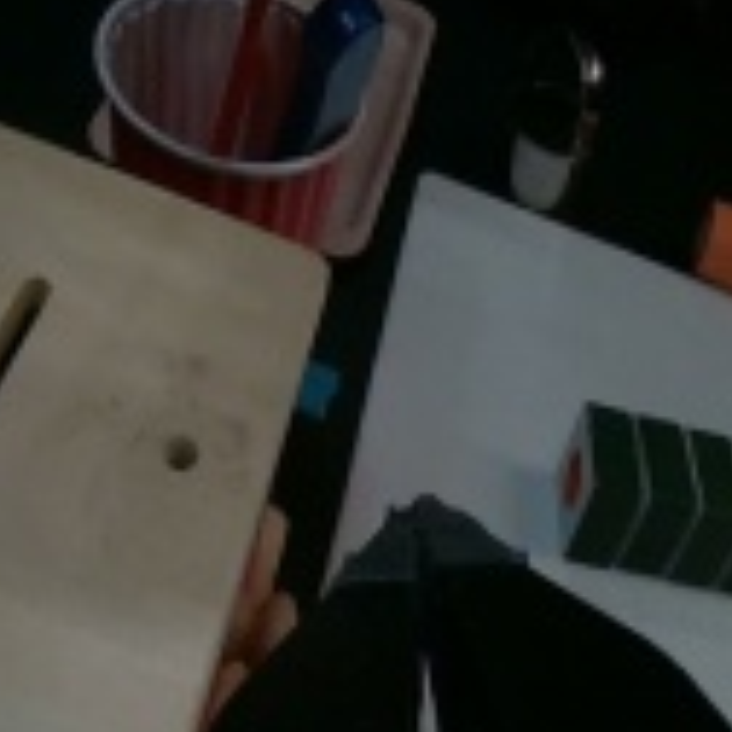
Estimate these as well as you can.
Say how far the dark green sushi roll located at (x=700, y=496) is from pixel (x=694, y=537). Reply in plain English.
Straight line: 0.6 inches.
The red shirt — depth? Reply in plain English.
There isn't a red shirt in this view.
